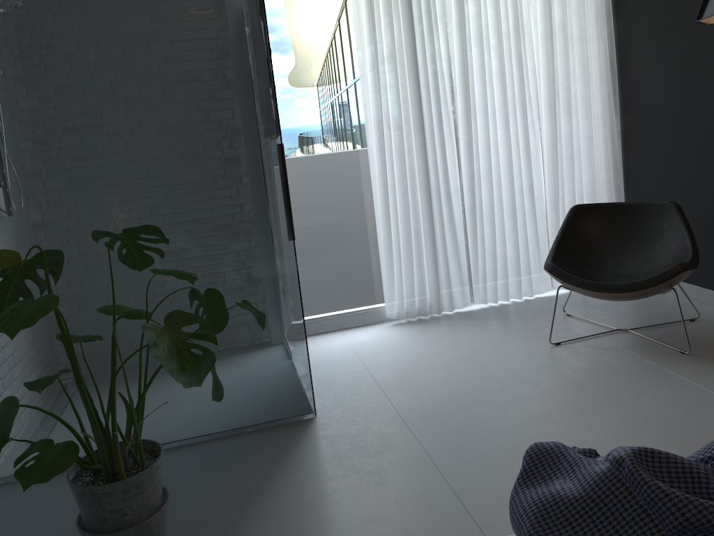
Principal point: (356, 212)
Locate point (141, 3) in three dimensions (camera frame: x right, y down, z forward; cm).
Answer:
(-88, -86, 252)

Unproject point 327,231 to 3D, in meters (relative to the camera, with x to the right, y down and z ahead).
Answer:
(-0.20, 0.12, 4.08)

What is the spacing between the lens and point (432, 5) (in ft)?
13.0

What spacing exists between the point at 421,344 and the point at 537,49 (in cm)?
211

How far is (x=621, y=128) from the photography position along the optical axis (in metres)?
4.34

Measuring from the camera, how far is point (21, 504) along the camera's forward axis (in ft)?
7.85

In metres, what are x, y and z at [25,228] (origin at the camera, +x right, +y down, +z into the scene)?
(-1.35, 0.06, 2.51)

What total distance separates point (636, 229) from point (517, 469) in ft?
6.47

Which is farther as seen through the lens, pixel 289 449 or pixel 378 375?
pixel 378 375

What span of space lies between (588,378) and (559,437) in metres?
0.60

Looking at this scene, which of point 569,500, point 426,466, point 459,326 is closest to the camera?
point 569,500

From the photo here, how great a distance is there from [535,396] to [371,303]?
1.58 metres

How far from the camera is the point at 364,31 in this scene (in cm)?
391

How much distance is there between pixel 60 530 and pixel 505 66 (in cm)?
347

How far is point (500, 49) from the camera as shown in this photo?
160 inches

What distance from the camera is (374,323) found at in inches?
164

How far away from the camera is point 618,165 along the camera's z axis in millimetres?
4369

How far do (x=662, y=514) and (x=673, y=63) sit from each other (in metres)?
3.44

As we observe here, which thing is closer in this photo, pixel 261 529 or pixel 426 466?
pixel 261 529

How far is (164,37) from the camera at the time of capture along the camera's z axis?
2.56 meters

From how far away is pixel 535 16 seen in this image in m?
4.12

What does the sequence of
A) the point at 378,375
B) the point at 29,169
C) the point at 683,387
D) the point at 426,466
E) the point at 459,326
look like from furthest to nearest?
the point at 459,326 → the point at 378,375 → the point at 683,387 → the point at 29,169 → the point at 426,466
